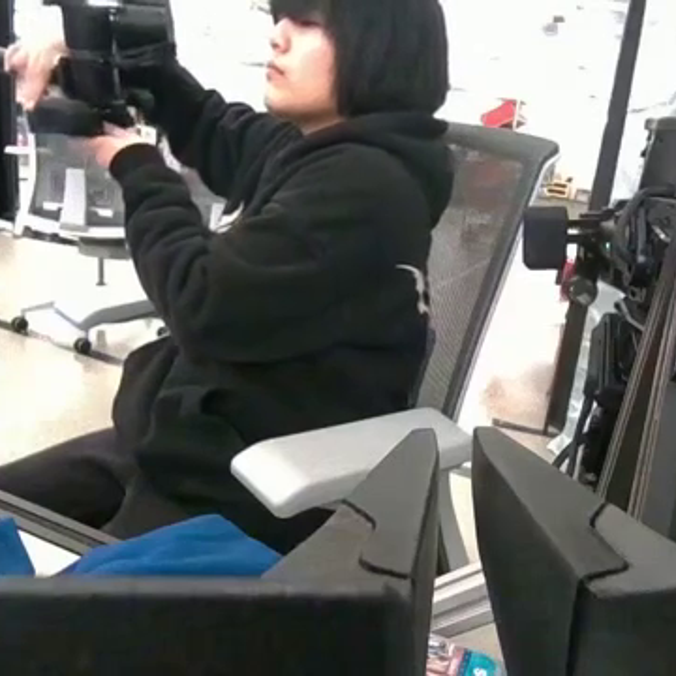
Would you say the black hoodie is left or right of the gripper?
Easy: left.
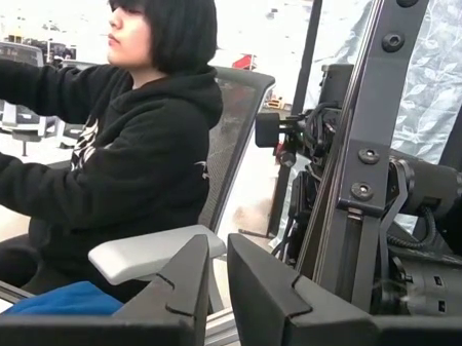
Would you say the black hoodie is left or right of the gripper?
Easy: left.
